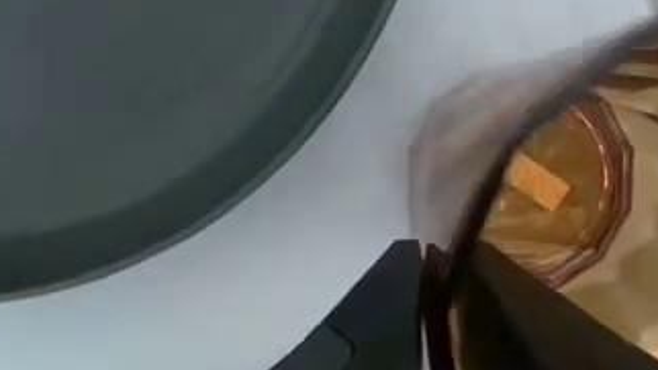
Q1. As seen in the photo, which lies farther from the camera: pixel [403, 148] or pixel [534, 254]? Tell me briefly.
A1. I'd go with pixel [403, 148].

Q2. What's the distance from my viewpoint to pixel [336, 156]? Tell me briefly.
A2. I'd say 0.195 m.

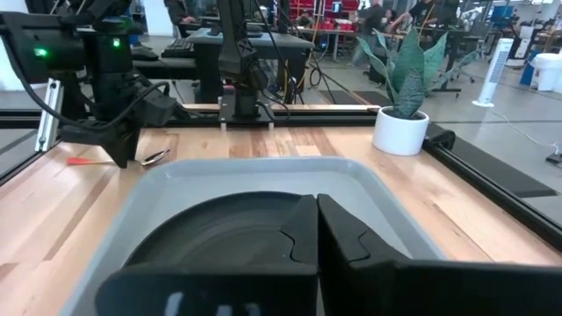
Q3. As seen in the photo, which lies farther from the camera: pixel [413, 125] or pixel [482, 219]? Tell me briefly.
A3. I'd go with pixel [413, 125].

Q4. What's the distance from my viewpoint to pixel [416, 115]? Tell me briefly.
A4. I'd say 0.572 m.

